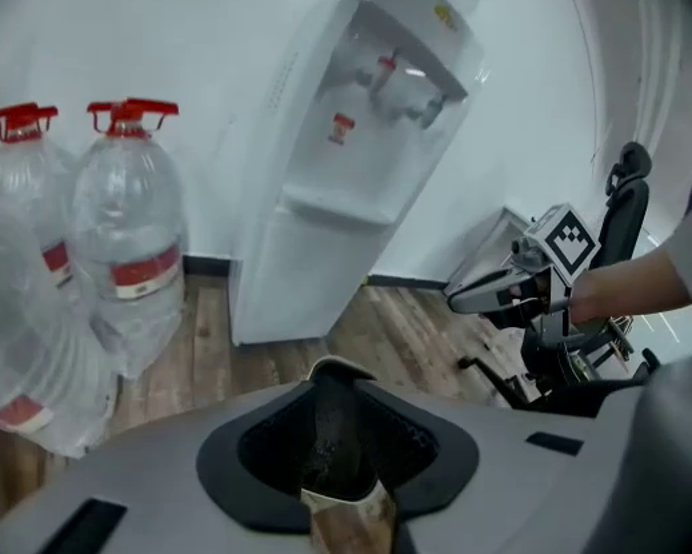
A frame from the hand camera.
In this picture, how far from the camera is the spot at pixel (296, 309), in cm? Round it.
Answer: roughly 48 centimeters
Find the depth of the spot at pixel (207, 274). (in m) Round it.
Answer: roughly 0.62 meters
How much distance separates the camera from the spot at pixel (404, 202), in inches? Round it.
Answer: roughly 16 inches
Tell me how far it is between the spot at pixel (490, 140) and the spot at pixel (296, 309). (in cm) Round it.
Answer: roughly 107 centimeters
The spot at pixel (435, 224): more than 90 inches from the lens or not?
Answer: nope
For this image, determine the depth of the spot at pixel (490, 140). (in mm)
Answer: roughly 705 millimeters
